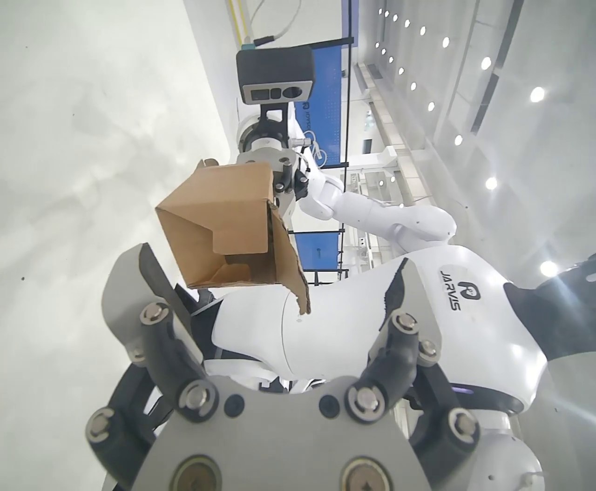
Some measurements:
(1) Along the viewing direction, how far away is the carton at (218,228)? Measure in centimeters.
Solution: Roughly 16.2 centimeters.
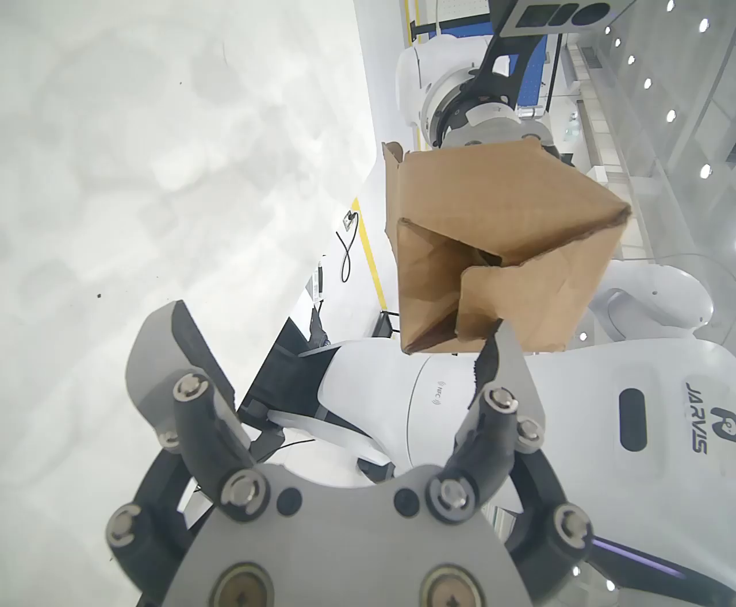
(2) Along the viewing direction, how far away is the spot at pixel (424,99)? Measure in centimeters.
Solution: Roughly 23.8 centimeters.
